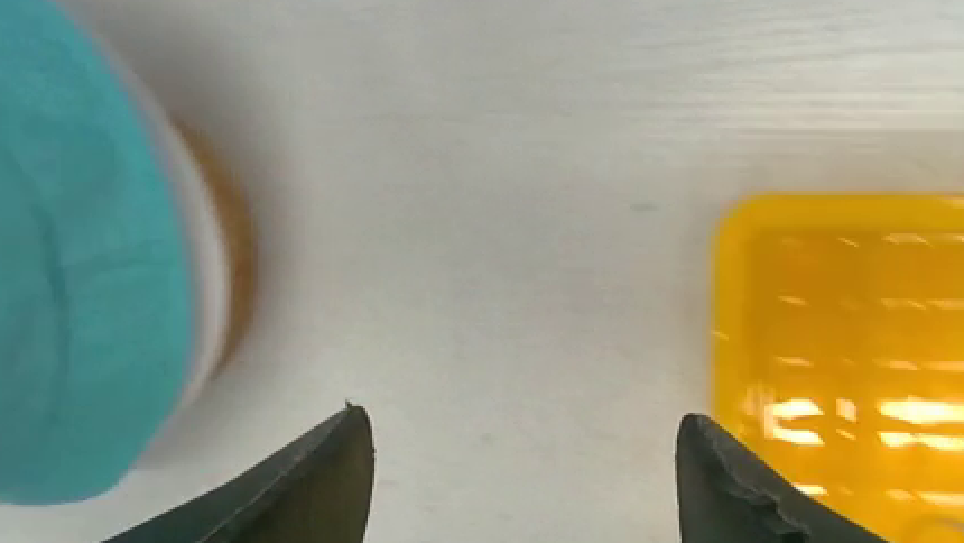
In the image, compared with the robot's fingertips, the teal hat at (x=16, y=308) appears higher.
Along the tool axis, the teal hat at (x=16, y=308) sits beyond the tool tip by 10.9 centimetres.
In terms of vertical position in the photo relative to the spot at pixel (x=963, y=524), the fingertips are further up.
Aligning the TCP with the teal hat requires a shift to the left.
